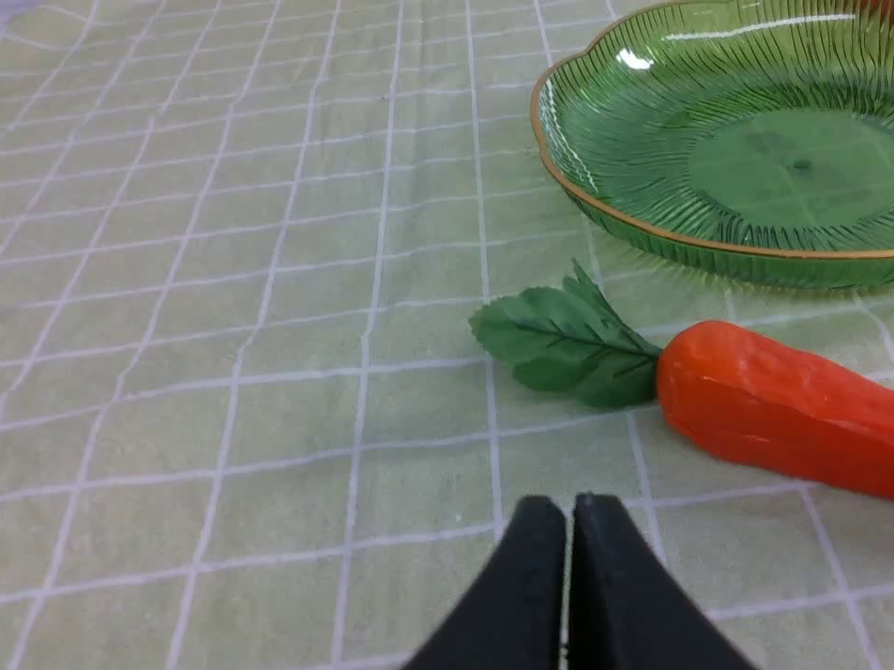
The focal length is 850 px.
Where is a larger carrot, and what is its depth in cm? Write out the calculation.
Pixel: (777, 409)
Opposite edges: (793, 477), (835, 364)
Size in pixels = √((835 − 793)² + (477 − 364)²) = 121 px
Real size ≈ 3.7 cm
Depth = focal length × real size ÷ size in pixels = 850 × 3.7 ÷ 121 = 26.0 cm
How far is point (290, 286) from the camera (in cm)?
37.1
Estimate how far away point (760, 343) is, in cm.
26.6
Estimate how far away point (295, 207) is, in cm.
42.0
